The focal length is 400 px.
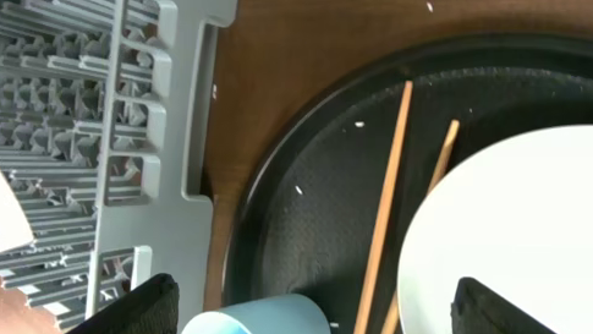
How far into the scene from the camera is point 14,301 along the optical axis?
0.593 meters

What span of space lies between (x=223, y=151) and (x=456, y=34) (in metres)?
0.215

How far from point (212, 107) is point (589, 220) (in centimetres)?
29.7

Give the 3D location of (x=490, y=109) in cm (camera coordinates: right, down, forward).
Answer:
(11.5, -3.4, 22.9)

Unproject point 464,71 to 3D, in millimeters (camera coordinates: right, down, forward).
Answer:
(103, -59, 237)

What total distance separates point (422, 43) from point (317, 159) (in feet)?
0.364

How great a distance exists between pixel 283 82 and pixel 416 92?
0.374 feet

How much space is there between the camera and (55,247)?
0.481 metres

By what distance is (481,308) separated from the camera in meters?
0.078

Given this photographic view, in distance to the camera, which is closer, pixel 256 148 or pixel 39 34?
pixel 256 148

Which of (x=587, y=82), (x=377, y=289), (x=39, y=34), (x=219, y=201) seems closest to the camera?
(x=587, y=82)

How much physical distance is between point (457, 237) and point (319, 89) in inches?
5.70

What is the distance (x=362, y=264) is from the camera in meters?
0.277

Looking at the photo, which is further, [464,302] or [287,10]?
[287,10]

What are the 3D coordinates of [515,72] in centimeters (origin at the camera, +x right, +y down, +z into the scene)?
(12.6, -5.4, 22.1)

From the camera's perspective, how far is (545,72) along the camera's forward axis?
21.2 centimetres

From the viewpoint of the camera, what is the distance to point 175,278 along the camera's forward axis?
0.344 m

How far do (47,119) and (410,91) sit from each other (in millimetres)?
454

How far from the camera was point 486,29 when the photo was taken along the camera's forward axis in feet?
0.769

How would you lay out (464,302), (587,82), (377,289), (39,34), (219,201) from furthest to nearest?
(39,34)
(219,201)
(377,289)
(587,82)
(464,302)

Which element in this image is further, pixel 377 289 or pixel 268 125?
pixel 268 125

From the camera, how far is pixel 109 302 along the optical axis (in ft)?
1.013

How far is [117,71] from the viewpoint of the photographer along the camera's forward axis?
0.279 m
